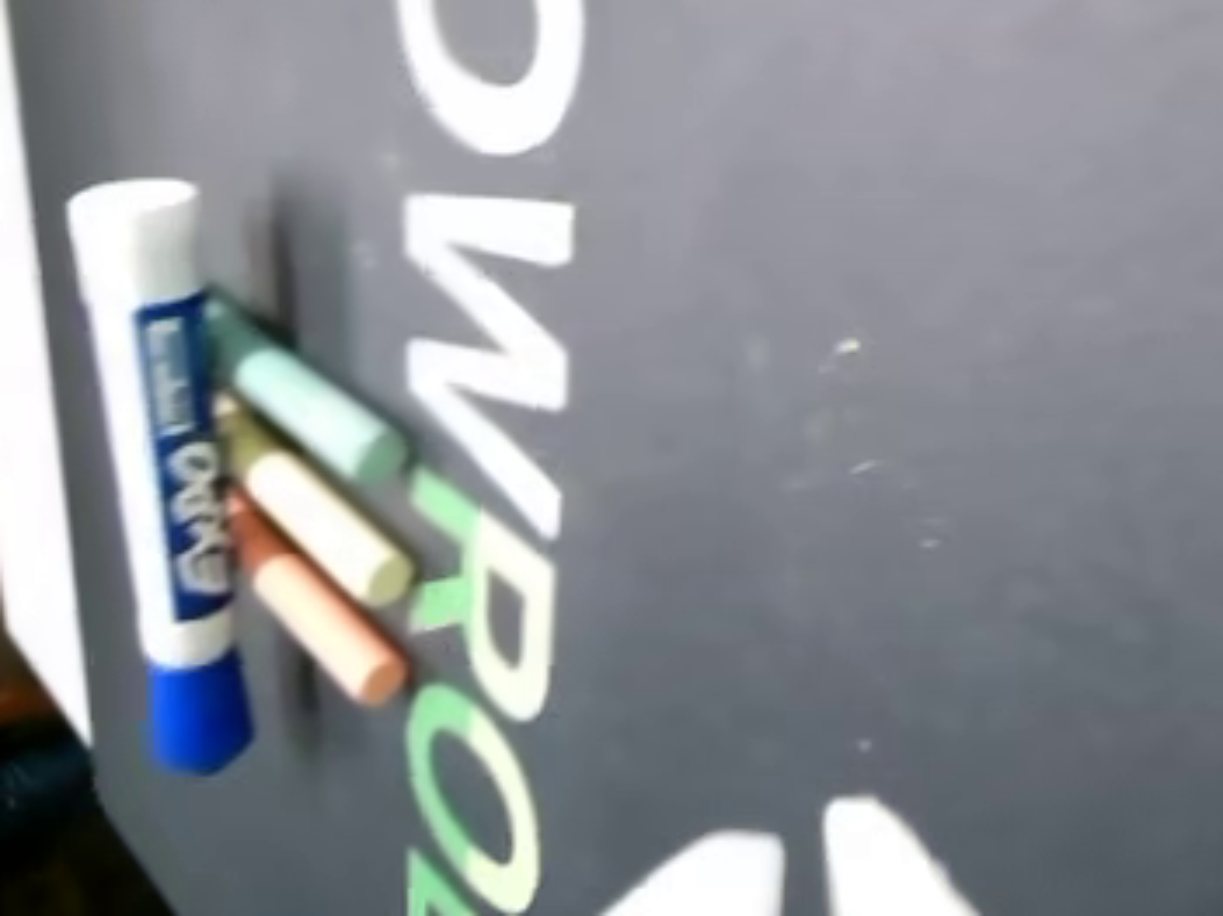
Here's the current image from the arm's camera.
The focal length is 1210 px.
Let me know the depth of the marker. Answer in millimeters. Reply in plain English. I'd estimate 214 millimetres.
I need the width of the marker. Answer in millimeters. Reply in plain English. roughly 18 millimetres
